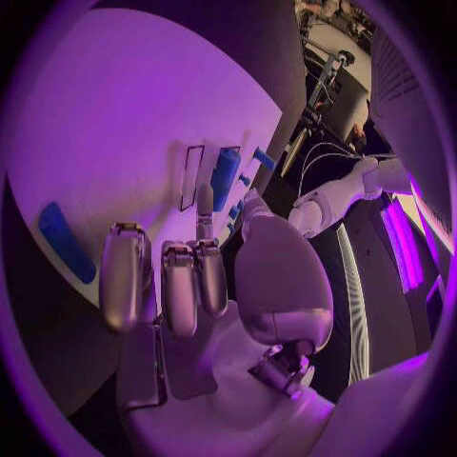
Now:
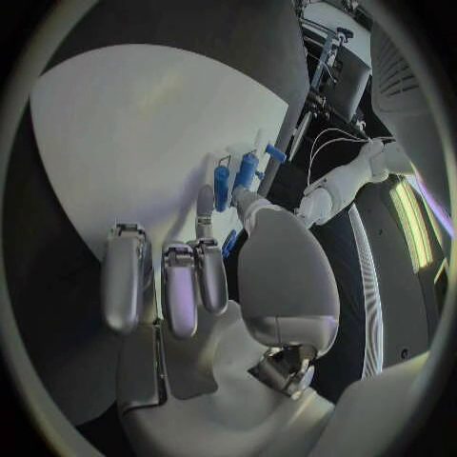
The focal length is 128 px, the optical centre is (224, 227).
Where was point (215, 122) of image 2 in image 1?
[189, 104]
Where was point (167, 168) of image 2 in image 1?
[120, 148]
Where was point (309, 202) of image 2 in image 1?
[299, 214]
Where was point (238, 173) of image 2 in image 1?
[215, 170]
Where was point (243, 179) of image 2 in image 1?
[221, 178]
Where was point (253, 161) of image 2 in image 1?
[235, 159]
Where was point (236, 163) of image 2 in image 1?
[213, 157]
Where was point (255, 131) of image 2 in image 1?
[242, 130]
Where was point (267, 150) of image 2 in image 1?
[256, 155]
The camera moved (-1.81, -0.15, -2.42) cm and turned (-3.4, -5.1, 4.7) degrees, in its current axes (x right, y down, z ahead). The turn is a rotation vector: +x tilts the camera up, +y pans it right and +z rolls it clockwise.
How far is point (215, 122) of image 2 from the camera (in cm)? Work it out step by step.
In image 1: (189, 104)
Lens distortion: too large to triangulate
Estimated depth: about 9.9 cm
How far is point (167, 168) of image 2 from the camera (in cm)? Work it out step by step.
In image 1: (120, 148)
Lens distortion: too large to triangulate
Estimated depth: about 8.2 cm
